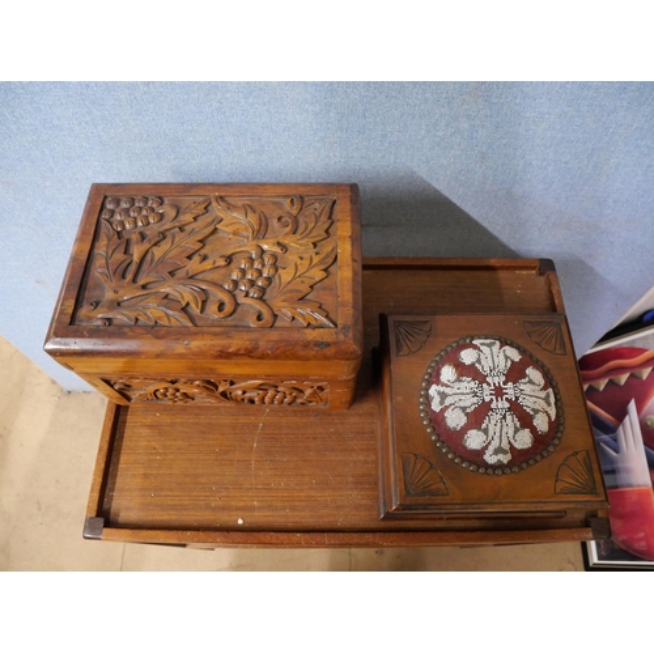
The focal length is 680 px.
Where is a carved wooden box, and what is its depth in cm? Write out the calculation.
Pixel: (215, 294)
Opposite edges: (60, 297), (359, 292)
Span in the image = √((359 - 60)² + (297 - 292)²) = 299 px
Real span ≈ 34.0 cm
Distance from the camera = focal length × real span / span in the image = 680 × 34.0 / 299 = 77.3 cm
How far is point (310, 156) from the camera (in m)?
0.852
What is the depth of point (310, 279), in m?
0.769
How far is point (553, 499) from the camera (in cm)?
77.8
